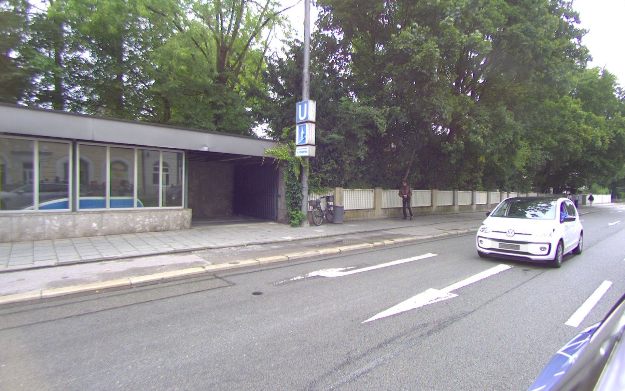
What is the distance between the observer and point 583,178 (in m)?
37.8

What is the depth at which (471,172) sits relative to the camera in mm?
22768

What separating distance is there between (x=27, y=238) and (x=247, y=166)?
7.98 meters

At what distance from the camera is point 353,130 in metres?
13.2

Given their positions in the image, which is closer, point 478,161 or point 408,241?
point 408,241

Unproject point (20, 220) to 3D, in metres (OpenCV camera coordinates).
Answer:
(-6.79, 0.65, 7.62)

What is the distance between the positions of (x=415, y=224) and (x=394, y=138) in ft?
18.0

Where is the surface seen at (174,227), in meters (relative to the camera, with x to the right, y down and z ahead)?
(-4.08, 1.07, 9.90)

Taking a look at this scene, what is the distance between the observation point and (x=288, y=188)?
12020mm

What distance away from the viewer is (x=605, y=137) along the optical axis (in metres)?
33.3

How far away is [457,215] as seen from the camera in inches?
746

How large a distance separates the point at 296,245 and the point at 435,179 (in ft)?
44.5

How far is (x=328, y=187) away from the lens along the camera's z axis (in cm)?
1355

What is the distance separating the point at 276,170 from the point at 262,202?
5.33 ft

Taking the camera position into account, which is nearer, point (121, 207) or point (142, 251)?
point (142, 251)

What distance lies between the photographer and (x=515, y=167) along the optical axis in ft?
83.4

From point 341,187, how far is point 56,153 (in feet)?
34.8

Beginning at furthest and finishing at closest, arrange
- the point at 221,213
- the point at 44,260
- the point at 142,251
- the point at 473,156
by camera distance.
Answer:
the point at 473,156
the point at 221,213
the point at 142,251
the point at 44,260

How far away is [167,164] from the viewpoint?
13555 millimetres

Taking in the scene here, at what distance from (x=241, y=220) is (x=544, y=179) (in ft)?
116

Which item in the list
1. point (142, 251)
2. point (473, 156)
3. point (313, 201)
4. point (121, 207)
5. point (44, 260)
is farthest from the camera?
point (473, 156)

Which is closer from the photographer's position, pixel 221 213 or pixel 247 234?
pixel 247 234

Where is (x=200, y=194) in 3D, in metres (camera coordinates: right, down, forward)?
(-4.84, 0.12, 14.48)
